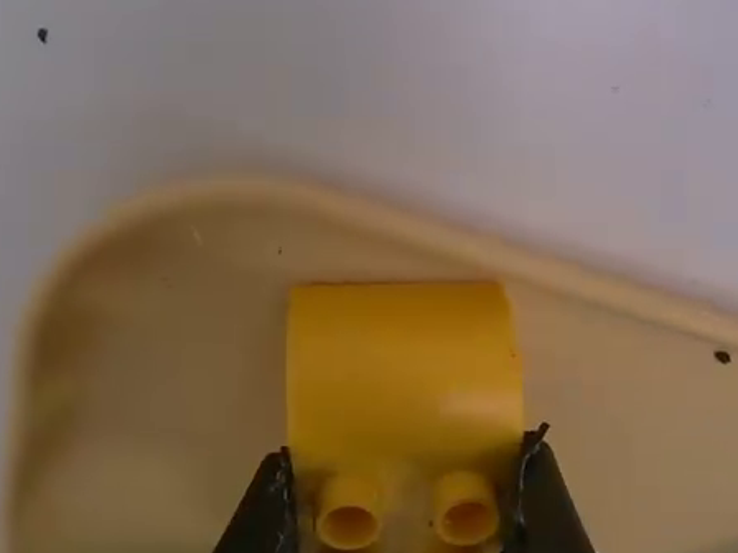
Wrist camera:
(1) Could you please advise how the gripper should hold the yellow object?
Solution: Gently, by its opposite sides
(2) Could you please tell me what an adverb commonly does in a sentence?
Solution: An adverb commonly describes a verb, an adjective or another adverb.
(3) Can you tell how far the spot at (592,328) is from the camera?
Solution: ~10.0 centimeters
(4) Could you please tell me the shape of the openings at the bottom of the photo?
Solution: Round, like short tubes
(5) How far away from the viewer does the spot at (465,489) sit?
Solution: ~8.0 centimeters
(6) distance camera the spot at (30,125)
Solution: ~8.9 centimeters
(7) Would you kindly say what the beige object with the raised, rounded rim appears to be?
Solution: It appears to be a shallow tray or a similar container.
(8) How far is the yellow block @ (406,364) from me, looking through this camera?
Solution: ~8.2 centimeters
